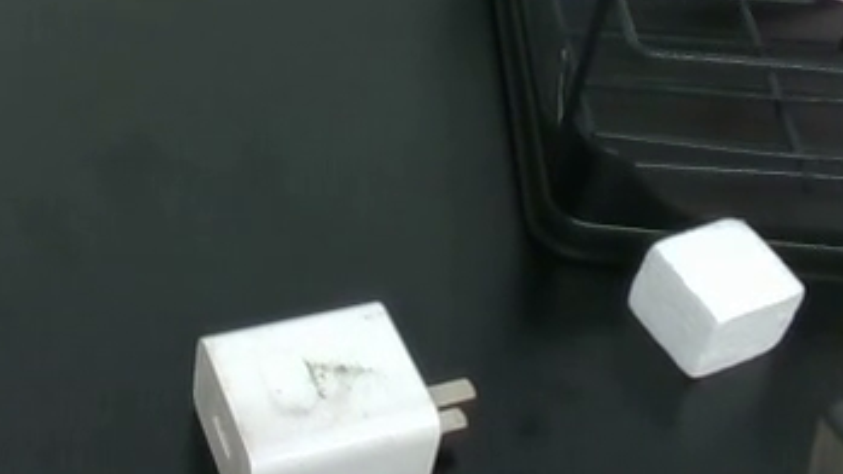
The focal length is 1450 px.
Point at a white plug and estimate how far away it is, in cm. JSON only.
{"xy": [315, 407], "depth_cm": 37.0}
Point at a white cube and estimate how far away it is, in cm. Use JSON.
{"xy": [713, 293], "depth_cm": 42.6}
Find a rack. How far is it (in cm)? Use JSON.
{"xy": [687, 83], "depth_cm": 53.2}
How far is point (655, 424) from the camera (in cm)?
41.9
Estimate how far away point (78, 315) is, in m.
0.421
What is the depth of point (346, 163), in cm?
49.2
